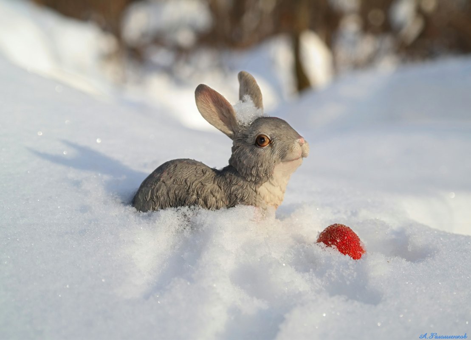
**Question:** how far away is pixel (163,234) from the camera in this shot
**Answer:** Roughly 15.1 inches.

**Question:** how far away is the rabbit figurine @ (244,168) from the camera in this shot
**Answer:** Roughly 15.6 inches.

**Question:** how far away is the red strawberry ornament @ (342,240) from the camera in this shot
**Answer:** Roughly 15.4 inches.

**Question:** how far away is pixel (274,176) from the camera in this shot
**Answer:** Roughly 15.7 inches.

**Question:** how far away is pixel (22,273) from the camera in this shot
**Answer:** Roughly 13.7 inches.

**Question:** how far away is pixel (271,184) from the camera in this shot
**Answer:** Roughly 15.8 inches.

